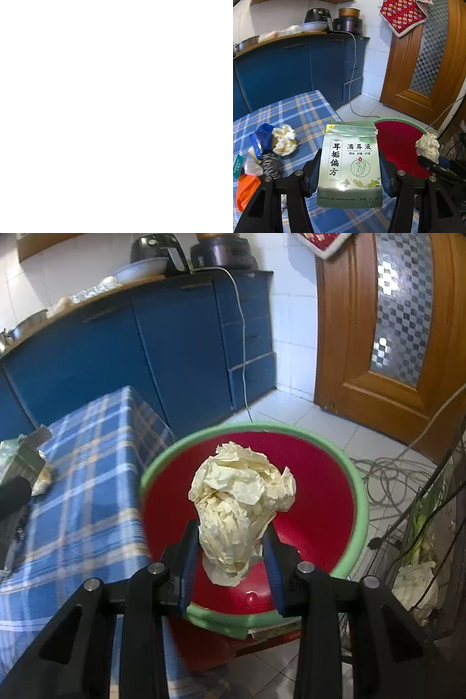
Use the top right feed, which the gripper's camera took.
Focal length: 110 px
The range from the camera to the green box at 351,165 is 9.3 cm.
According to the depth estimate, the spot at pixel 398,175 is 7.0 cm from the camera.
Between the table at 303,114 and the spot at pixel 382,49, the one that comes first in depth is the table at 303,114.
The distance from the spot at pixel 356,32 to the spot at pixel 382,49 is 34.4 cm.
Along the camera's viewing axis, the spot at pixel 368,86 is 140.2 cm out.
